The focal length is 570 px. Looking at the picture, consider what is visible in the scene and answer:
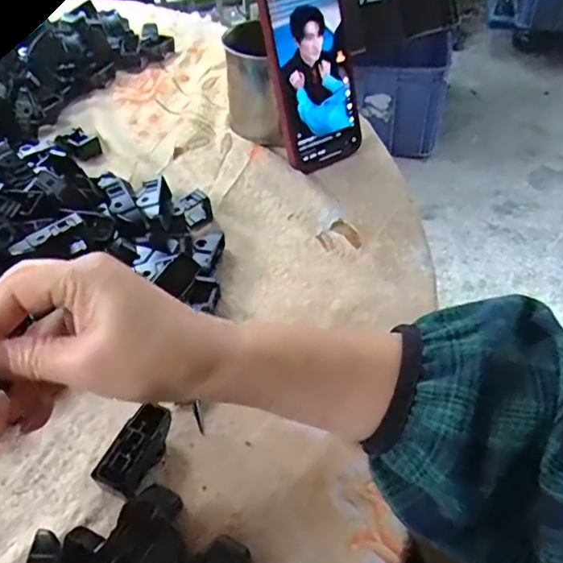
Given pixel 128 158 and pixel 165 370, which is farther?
pixel 128 158

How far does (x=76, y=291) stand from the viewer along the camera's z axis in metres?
0.25

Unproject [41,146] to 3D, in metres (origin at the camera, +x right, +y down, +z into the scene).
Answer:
(-0.227, -0.128, 0.531)

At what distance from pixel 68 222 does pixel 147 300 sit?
0.469ft

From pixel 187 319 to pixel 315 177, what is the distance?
0.914ft

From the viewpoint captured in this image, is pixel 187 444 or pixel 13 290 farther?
pixel 187 444

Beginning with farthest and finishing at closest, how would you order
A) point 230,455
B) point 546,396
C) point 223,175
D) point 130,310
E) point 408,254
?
point 223,175, point 408,254, point 230,455, point 546,396, point 130,310

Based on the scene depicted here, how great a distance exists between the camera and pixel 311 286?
407 mm

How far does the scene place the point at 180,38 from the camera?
0.73 meters

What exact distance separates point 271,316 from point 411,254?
0.388 feet

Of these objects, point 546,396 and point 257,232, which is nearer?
point 546,396

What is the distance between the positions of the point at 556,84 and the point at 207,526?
2.56 m

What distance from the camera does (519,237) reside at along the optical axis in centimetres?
169.7

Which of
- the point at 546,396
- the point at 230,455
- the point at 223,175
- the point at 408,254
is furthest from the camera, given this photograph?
the point at 223,175

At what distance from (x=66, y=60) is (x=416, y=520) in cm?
59.9

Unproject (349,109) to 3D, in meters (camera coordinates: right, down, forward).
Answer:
(0.062, -0.157, 0.519)

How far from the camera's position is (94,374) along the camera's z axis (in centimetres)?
24.1

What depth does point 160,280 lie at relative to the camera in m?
0.37

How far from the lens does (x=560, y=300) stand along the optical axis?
1498 mm

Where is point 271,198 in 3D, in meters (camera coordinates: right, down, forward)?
(-0.009, -0.070, 0.483)

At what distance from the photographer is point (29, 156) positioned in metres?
0.52

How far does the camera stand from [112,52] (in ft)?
2.19

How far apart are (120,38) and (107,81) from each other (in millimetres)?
74
